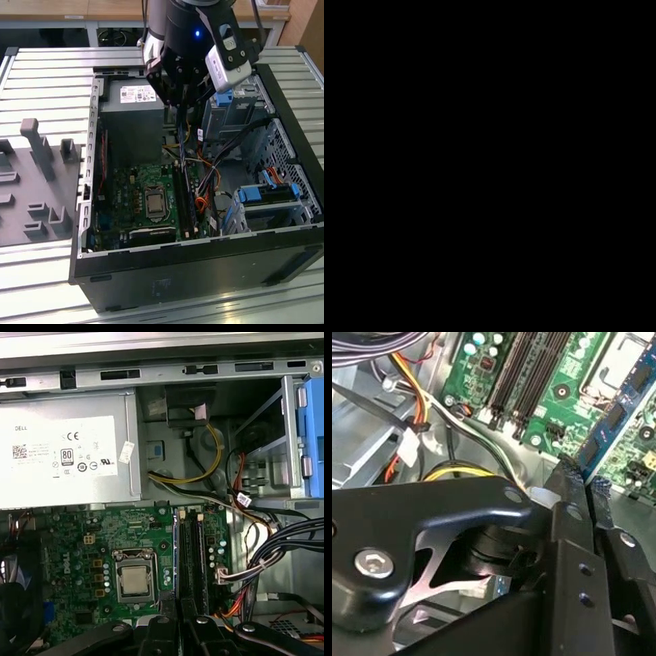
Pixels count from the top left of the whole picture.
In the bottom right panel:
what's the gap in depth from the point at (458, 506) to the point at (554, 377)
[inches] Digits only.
7.9

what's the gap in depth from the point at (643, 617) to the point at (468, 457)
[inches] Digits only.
10.3

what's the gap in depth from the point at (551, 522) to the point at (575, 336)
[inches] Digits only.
6.7

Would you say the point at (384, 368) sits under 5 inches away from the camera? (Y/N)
N

